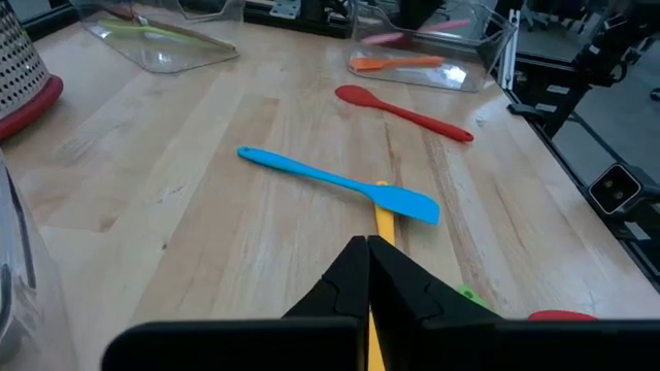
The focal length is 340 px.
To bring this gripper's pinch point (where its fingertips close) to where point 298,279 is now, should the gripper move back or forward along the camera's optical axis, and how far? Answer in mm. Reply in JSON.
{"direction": "forward", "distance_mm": 135}

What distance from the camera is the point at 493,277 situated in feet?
0.90

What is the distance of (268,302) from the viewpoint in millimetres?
228

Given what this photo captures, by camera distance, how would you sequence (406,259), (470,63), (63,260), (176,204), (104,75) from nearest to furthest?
1. (406,259)
2. (63,260)
3. (176,204)
4. (104,75)
5. (470,63)

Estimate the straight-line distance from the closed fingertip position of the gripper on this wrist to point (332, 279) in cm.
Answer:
3.7

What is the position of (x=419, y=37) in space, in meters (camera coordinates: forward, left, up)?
(0.627, -0.163, 0.286)

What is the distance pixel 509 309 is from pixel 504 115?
35.1cm

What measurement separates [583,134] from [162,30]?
9.224 ft

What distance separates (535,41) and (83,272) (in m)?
4.79

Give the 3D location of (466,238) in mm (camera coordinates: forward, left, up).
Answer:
(303, -122, -45)

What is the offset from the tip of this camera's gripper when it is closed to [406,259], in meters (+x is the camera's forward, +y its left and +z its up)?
(-0.023, -0.009, 0.001)

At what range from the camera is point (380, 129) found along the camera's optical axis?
0.42 m

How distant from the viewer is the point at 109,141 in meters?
0.33

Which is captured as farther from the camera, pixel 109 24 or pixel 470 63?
pixel 470 63

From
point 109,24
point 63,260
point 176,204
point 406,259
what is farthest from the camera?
point 109,24

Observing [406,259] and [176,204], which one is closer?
[406,259]

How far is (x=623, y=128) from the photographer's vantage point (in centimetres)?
258.0

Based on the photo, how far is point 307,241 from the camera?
0.27m

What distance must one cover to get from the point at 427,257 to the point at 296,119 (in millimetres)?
229

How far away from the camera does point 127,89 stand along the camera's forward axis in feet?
1.31

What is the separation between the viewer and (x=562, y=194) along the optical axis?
37.8cm

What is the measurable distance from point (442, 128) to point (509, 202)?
131 mm

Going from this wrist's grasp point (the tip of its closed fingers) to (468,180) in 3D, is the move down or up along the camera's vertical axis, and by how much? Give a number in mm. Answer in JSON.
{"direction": "up", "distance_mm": 28}

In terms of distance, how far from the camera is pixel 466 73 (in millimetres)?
606

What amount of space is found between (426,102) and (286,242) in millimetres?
340

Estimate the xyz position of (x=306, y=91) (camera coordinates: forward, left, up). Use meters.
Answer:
(0.466, 0.036, 0.137)

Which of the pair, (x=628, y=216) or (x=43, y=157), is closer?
(x=43, y=157)
